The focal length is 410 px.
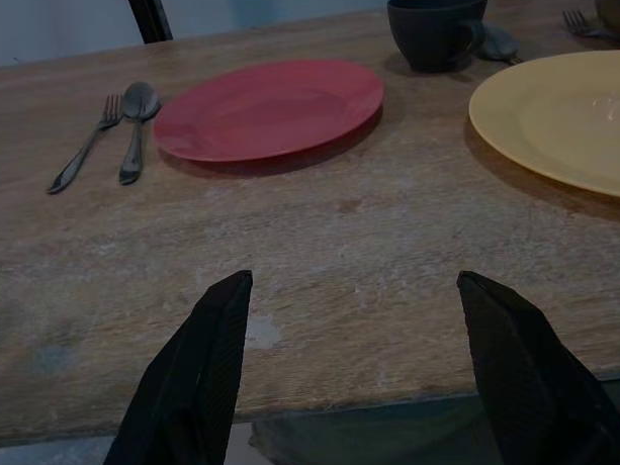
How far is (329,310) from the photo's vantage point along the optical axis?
20.0cm

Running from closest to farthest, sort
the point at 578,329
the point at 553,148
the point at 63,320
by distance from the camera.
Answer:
the point at 578,329, the point at 63,320, the point at 553,148

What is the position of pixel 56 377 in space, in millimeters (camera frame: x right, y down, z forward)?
(-118, 68, 194)

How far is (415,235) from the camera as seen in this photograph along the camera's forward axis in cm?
23.3

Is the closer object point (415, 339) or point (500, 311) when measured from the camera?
point (500, 311)

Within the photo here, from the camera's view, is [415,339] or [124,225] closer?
[415,339]

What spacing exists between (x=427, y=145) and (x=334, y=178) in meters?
0.077

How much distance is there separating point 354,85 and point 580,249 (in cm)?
24.9

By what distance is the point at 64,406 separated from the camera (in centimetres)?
18.1

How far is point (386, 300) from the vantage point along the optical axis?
0.199m

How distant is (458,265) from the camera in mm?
210

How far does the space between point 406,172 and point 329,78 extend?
175 mm

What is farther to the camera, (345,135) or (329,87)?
(329,87)

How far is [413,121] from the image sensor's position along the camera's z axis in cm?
33.9

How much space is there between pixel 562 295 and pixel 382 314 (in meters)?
0.080

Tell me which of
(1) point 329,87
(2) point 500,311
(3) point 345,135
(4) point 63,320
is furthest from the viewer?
(1) point 329,87

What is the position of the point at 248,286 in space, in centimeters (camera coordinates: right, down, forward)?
(-1.5, 1.3, 10.3)

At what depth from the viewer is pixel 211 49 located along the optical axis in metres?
0.600

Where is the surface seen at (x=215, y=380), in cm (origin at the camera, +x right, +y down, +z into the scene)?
(-1.8, 2.8, 7.8)

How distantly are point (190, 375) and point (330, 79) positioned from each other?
383 mm

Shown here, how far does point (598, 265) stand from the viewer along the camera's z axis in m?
0.196

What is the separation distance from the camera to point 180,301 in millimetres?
220

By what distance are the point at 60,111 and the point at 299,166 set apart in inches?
13.60
